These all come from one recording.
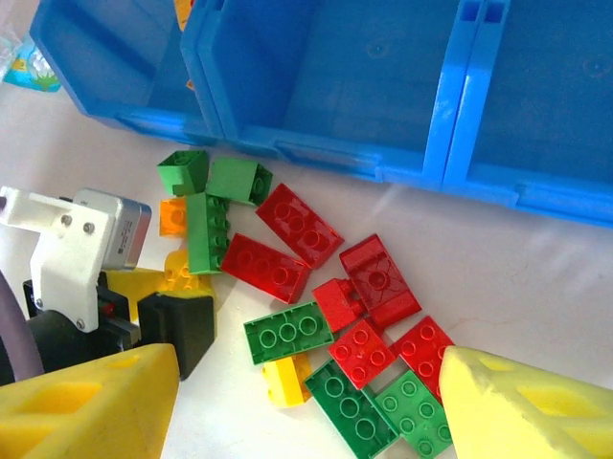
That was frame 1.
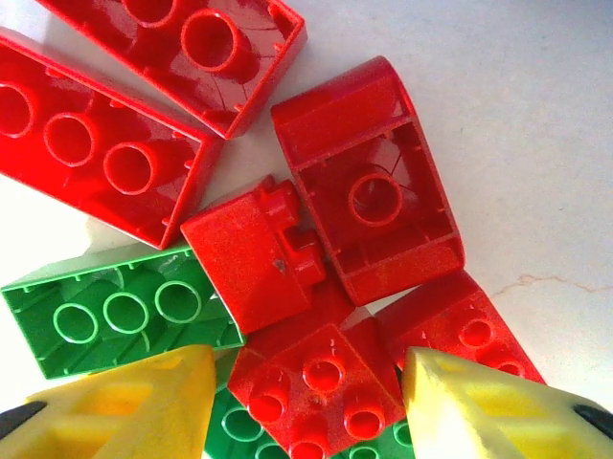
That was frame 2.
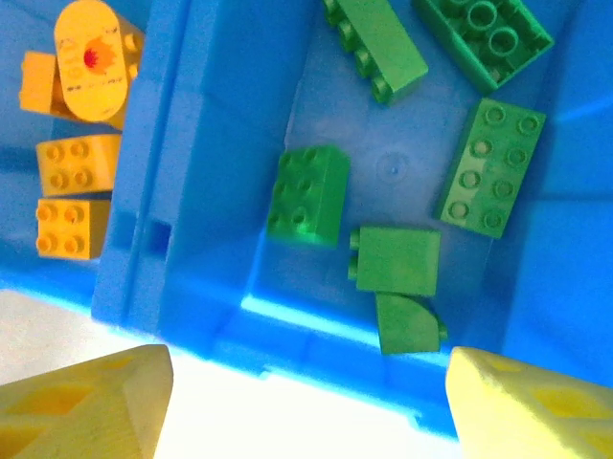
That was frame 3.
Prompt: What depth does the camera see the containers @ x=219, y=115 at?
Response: 124 mm

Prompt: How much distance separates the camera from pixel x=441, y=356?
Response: 211 mm

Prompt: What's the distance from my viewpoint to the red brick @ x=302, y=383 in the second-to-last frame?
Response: 87 mm

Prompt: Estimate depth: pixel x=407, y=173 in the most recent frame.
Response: 208 mm

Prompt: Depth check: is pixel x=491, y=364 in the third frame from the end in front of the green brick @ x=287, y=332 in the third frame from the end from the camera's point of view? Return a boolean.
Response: True

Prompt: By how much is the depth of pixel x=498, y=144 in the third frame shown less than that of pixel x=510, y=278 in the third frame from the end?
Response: 69 mm

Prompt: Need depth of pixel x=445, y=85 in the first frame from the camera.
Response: 180 mm

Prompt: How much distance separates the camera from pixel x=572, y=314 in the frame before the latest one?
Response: 121 mm

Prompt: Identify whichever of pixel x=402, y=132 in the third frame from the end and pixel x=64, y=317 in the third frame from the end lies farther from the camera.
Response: Pixel x=402, y=132 in the third frame from the end

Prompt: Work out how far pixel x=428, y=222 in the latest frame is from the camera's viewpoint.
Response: 209 mm

